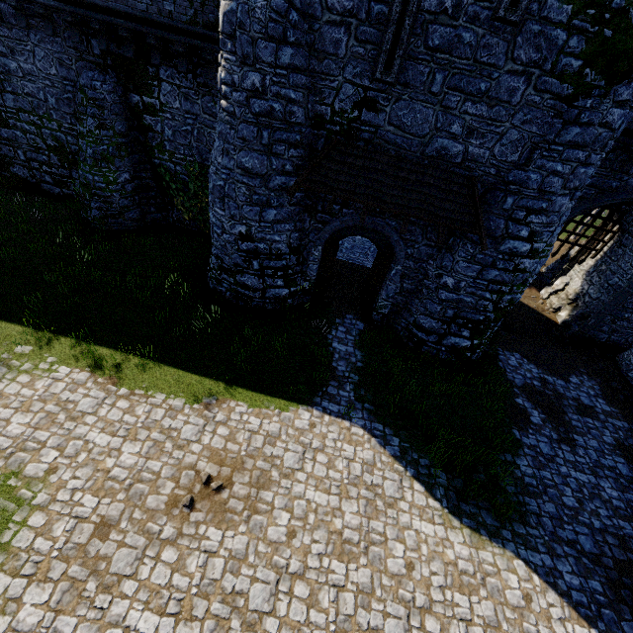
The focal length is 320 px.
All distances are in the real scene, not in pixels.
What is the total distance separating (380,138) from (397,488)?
9.87 metres

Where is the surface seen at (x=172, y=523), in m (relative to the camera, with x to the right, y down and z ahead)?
(-3.10, 4.47, 6.82)

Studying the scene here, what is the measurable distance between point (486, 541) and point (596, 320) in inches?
517

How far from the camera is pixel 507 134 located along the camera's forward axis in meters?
8.72

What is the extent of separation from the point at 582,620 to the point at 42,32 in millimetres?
24041

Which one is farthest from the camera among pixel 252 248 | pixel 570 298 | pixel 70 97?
pixel 570 298

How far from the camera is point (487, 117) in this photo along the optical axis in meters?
8.55

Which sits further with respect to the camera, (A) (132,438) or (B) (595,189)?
(B) (595,189)

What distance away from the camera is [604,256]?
16.0m

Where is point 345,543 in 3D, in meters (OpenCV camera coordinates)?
(0.66, 5.17, 7.20)

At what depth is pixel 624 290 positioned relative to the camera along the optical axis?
1430cm

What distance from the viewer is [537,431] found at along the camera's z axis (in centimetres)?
1118

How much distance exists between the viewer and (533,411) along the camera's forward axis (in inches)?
465

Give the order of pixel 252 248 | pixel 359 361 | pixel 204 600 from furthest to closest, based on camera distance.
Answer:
pixel 359 361 → pixel 252 248 → pixel 204 600

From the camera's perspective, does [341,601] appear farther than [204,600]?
Yes

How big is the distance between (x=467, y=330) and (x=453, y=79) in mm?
8119

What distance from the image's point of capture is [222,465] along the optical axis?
25.9 feet

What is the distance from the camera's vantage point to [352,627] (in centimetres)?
621

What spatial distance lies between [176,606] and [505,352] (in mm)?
14260

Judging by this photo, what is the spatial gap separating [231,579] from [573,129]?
1339cm

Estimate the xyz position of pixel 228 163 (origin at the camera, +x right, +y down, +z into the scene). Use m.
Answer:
(-2.66, -4.65, 9.63)

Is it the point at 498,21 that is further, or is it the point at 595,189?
the point at 595,189

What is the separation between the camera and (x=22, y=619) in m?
5.43
